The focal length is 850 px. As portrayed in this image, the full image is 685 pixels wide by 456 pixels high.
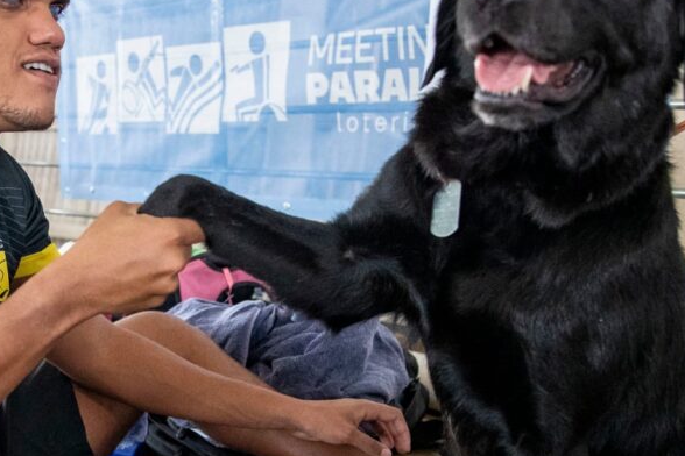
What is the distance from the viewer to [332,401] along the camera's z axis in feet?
5.81

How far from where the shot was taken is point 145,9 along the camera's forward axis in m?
3.37

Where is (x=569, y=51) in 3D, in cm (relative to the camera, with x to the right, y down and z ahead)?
(34, -26, 132)

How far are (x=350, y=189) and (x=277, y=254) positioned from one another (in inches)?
54.5

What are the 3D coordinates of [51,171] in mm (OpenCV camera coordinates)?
(-2478, -486, 7040)

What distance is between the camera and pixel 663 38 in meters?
1.47

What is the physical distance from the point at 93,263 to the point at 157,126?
2253 millimetres

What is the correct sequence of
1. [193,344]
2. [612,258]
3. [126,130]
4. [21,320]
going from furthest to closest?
1. [126,130]
2. [193,344]
3. [612,258]
4. [21,320]

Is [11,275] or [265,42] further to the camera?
[265,42]

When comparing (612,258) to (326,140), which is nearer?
(612,258)

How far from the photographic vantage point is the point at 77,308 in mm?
1177

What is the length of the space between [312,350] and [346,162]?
0.74 m

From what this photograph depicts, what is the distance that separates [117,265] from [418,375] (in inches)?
66.2

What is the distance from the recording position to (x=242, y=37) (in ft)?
10.0

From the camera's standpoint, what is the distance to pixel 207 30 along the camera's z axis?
3153 millimetres

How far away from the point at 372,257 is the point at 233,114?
1740 mm

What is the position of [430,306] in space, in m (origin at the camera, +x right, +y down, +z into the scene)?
(0.14, 0.13, 1.44)

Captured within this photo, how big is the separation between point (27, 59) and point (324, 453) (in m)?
1.10

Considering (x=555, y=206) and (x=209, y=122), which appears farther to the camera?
(x=209, y=122)

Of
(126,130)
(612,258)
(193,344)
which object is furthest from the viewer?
(126,130)

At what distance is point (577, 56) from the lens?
135 cm

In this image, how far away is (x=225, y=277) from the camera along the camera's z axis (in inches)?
108

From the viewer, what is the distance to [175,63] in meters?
3.26
